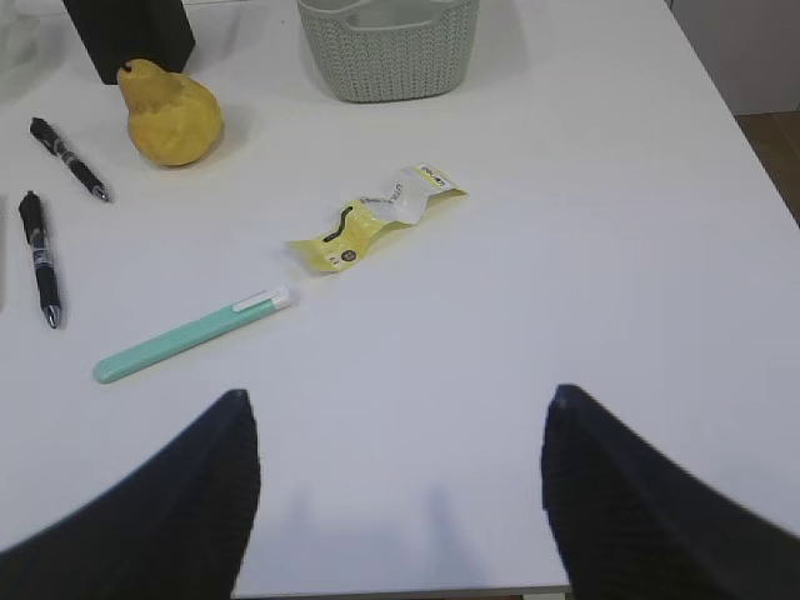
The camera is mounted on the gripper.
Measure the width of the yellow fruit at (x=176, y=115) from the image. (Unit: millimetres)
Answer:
It measures about 67 millimetres.
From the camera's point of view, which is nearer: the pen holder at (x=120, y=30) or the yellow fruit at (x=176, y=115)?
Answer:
It's the yellow fruit.
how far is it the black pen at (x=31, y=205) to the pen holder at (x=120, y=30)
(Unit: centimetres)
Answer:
Around 18.1 centimetres, point to point.
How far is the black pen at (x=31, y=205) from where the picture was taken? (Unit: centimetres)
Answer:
I'd estimate 47.5 centimetres.
